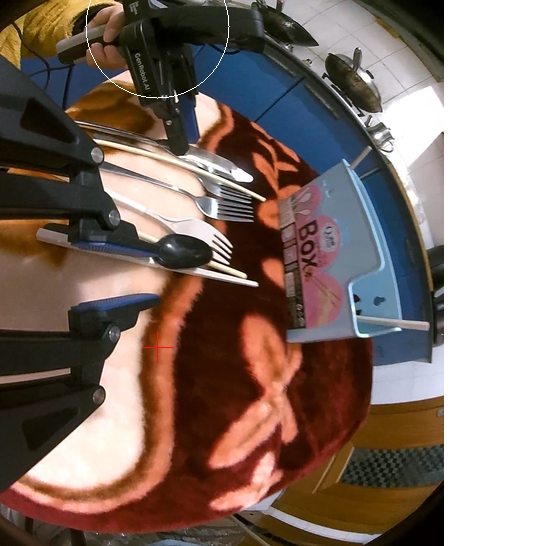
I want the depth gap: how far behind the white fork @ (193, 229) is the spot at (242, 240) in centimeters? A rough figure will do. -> Roughly 3 centimetres farther from the camera.
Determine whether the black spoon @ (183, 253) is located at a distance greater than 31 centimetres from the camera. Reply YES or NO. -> NO
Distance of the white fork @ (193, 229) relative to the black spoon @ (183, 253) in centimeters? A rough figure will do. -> Close to 4 centimetres.
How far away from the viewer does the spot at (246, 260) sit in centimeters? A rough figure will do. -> Somewhere near 19 centimetres.
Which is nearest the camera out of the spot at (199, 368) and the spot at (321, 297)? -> That would be the spot at (199, 368).
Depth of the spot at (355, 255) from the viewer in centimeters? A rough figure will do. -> The spot at (355, 255) sits about 15 centimetres away.
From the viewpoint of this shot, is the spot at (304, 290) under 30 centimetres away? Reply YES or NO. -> YES
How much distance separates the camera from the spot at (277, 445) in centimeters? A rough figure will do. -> 15 centimetres, roughly.
